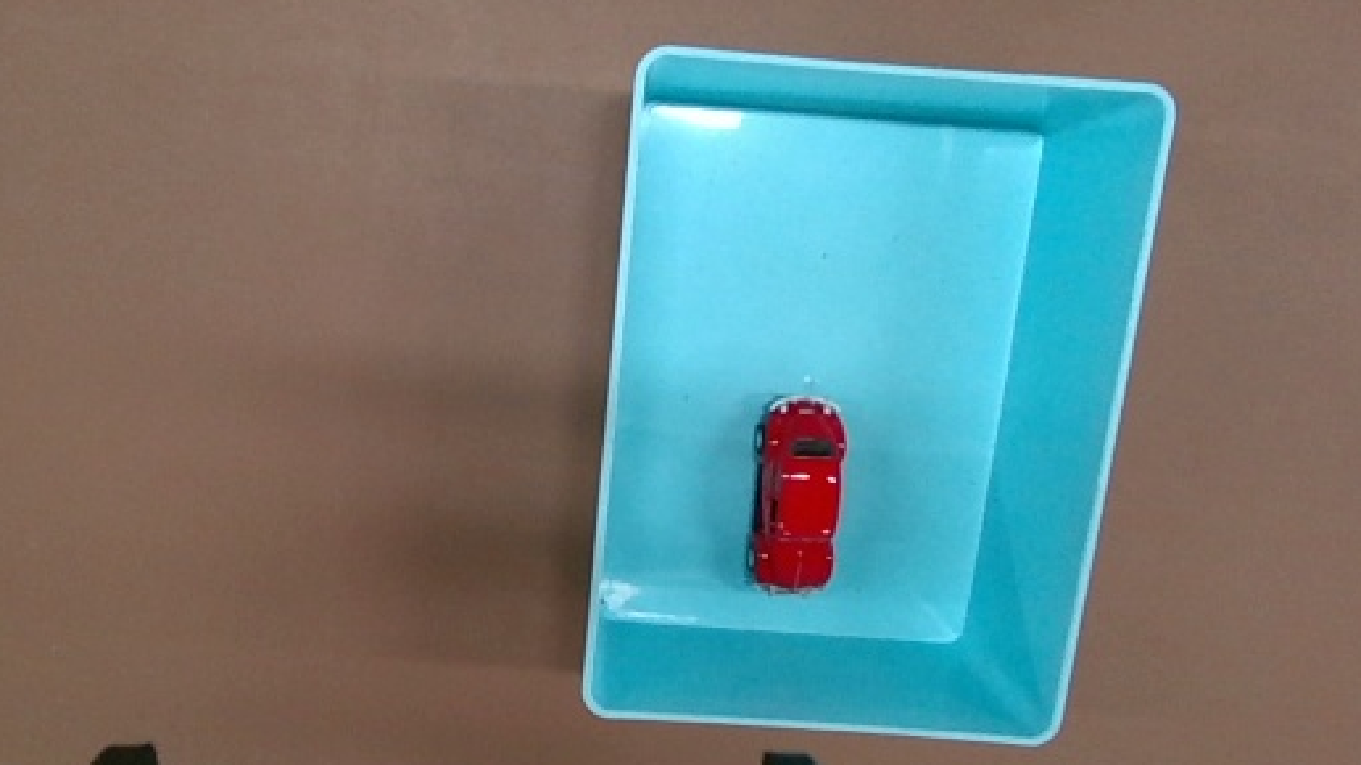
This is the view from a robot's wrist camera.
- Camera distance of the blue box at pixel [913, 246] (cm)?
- 56.0 cm
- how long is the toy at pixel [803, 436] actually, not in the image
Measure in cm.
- 10.7 cm
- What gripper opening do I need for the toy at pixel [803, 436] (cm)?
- 4.3 cm
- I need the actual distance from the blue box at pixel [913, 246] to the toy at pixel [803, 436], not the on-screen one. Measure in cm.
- 12.3 cm
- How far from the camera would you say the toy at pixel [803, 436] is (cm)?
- 54.7 cm
